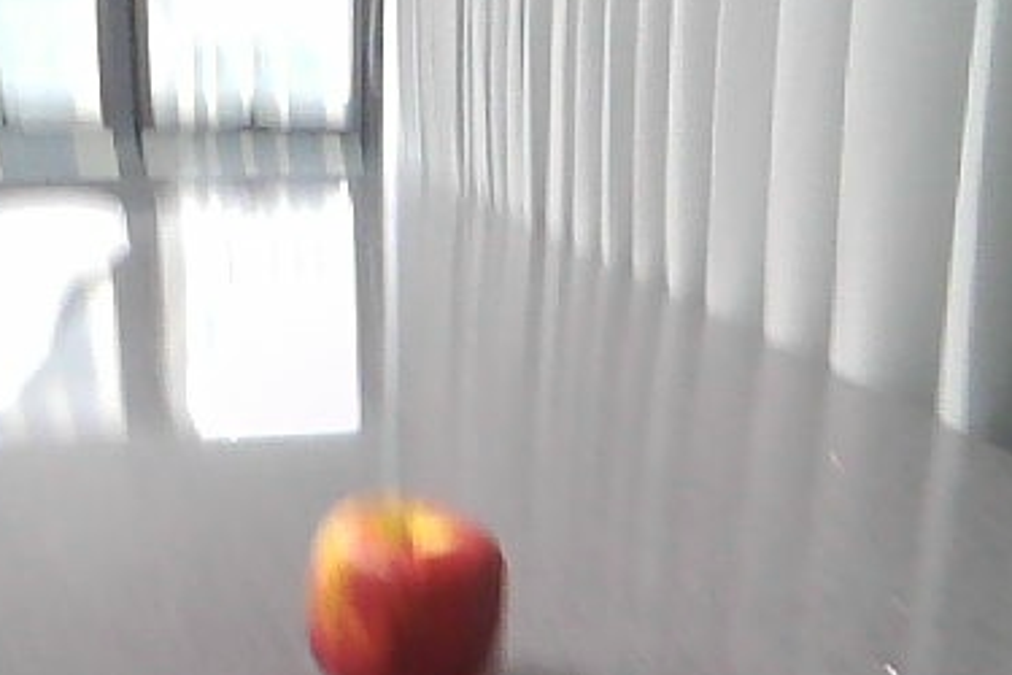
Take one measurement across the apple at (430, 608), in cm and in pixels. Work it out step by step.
Actual span ≈ 6.8 cm
Endpoints: (308, 608), (500, 608)
Span in pixels = 500 - 308 = 192 px
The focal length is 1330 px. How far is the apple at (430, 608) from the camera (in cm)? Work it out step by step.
Distance from the camera = focal length × actual span / span in pixels = 1330 × 6.8 / 192 = 47.1 cm
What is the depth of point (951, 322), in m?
0.890
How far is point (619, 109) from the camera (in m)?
1.502
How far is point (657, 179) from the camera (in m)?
1.441
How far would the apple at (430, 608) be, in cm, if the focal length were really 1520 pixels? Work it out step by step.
Distance from the camera = focal length × actual span / span in pixels = 1520 × 6.8 / 192 = 53.8 cm
